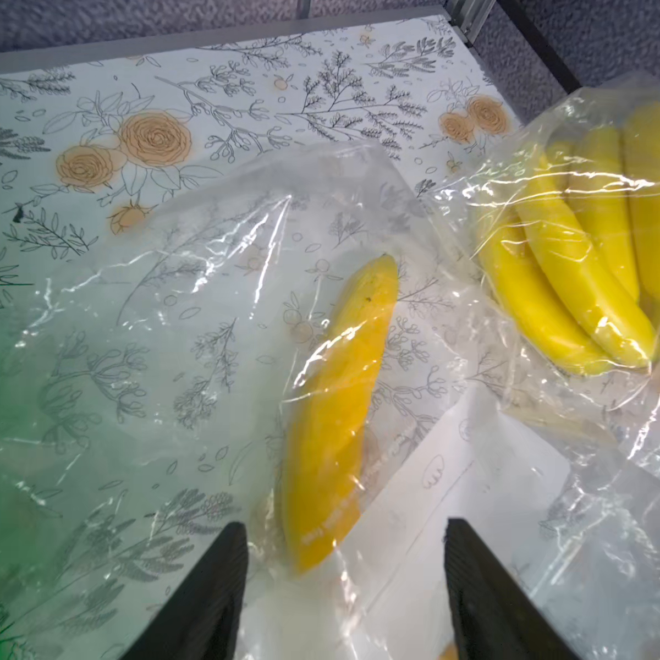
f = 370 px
How should the gripper move sideways to line up with the yellow banana at (x=524, y=294): to the left or to the right?
Answer: Right.
Moving the gripper 10 in ahead, are its fingertips carried past the yellow banana at (x=524, y=294)? (yes/no)
Answer: Yes.
